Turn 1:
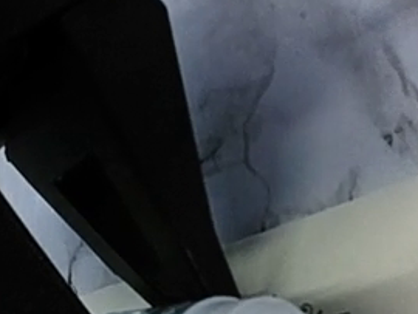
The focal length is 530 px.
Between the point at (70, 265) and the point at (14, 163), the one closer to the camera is the point at (14, 163).
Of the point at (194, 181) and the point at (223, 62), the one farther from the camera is the point at (223, 62).
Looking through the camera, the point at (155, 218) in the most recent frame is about nine centimetres away.
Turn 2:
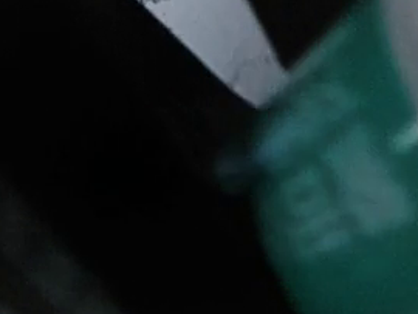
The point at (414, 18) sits nine centimetres from the camera.
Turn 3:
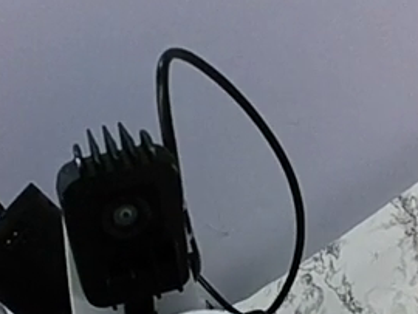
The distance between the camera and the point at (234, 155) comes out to seventy-five centimetres.
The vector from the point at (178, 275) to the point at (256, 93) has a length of fifty-seven centimetres.
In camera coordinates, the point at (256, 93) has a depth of seventy-two centimetres.
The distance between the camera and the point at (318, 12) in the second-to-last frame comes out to four centimetres.
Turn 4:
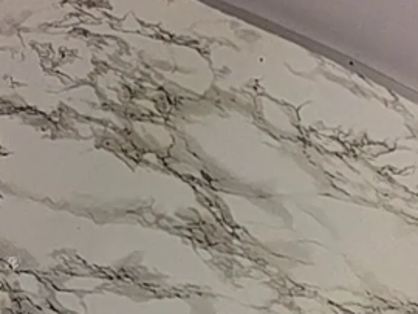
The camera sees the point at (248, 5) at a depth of fifty-nine centimetres.
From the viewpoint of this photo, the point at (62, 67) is fifty-four centimetres away.
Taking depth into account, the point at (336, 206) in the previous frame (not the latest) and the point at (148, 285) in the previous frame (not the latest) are sixty-five centimetres apart.
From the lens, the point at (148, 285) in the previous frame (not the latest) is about seventeen centimetres away.
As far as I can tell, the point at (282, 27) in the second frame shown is four centimetres from the camera.
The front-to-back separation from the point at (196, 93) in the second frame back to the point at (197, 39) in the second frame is seven centimetres.
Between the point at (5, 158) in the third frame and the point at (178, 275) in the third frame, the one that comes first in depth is the point at (178, 275) in the third frame.
